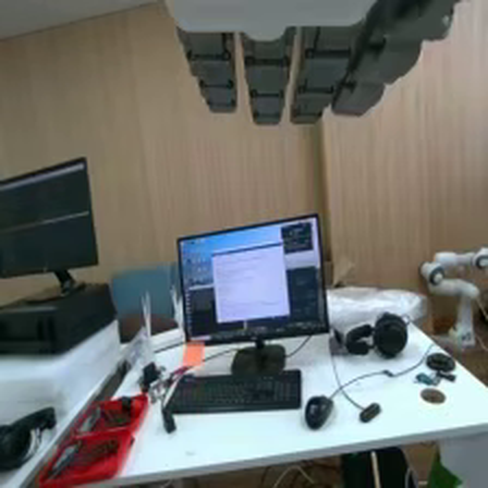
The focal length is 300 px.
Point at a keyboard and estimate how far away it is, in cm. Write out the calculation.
Pixel: (223, 393)
Endpoints: (172, 395), (301, 389)
Span in pixels = √((301 - 172)² + (395 - 389)²) = 129 px
Physical span ≈ 43.4 cm
Distance = focal length × physical span / span in pixels = 300 × 43.4 / 129 = 100.9 cm
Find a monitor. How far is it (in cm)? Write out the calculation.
Pixel: (260, 284)
Endpoints: (183, 302), (324, 289)
Span in pixels = √((324 - 183)² + (302 - 289)²) = 142 px
Physical span ≈ 53.4 cm
Distance = focal length × physical span / span in pixels = 300 × 53.4 / 142 = 112.8 cm
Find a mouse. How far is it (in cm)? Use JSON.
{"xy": [316, 410], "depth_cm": 81.5}
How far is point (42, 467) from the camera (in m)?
0.861
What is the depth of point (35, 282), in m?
2.753
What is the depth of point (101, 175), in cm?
282.0
